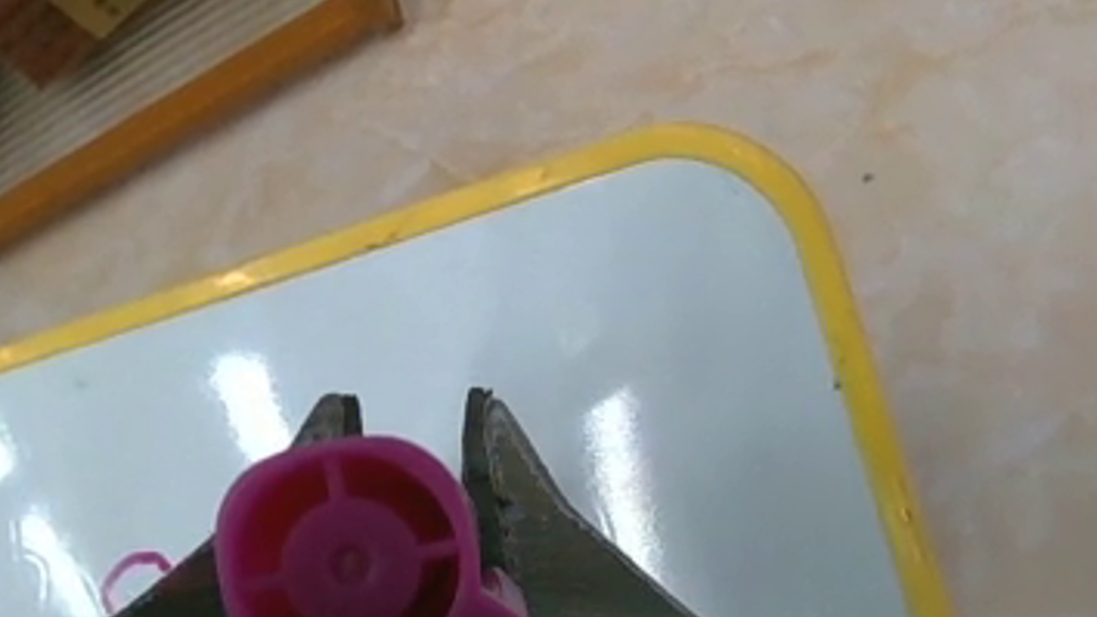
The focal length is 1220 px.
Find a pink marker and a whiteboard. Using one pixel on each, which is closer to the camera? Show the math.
Pink marker: at (348, 559), depth ≈ 7.6 cm
Whiteboard: at (646, 286), depth ≈ 20.1 cm
Comparison: 7.6 < 20.1
Answer: pink marker
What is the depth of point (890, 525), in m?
0.189
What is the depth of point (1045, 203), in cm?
35.3
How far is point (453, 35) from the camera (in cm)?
50.6
